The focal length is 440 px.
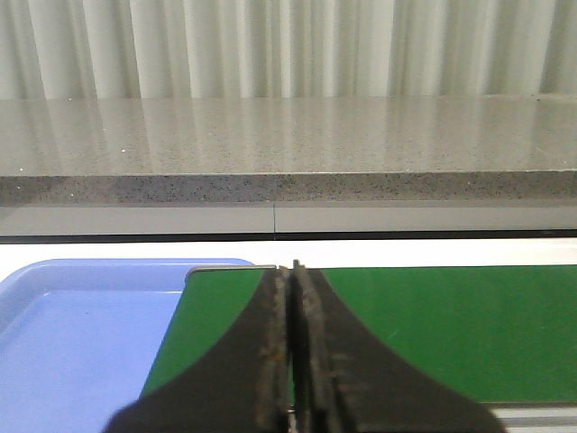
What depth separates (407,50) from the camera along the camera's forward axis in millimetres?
1024

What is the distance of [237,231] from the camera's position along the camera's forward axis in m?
0.600

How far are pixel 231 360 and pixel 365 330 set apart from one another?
0.089 ft

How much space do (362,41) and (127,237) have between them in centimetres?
70.8

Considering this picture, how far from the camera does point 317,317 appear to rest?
9.0cm

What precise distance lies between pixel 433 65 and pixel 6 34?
97.9cm

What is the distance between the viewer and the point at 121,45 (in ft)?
3.401

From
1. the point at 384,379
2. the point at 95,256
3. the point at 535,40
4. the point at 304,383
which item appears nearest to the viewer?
the point at 384,379

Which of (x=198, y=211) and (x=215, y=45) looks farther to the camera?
(x=215, y=45)

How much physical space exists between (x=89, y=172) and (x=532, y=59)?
93.9 centimetres

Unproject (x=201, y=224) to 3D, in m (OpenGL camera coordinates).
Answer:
(-0.118, -0.037, -0.596)

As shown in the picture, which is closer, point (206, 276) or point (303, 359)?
point (303, 359)

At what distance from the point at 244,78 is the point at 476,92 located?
539 millimetres

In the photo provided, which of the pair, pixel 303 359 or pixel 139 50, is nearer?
pixel 303 359

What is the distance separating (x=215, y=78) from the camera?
1.064 meters

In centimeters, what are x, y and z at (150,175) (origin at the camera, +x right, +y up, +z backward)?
(-17.7, 2.7, -56.5)

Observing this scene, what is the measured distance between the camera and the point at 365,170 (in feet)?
1.857

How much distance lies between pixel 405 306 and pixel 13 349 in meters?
0.345

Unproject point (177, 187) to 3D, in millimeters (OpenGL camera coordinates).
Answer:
(-144, 12, -570)

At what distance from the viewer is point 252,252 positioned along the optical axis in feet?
1.862

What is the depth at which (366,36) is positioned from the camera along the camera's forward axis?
3.329 ft

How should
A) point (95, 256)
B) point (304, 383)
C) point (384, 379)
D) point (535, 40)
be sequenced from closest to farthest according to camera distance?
point (384, 379)
point (304, 383)
point (95, 256)
point (535, 40)

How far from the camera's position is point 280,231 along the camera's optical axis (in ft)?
1.968
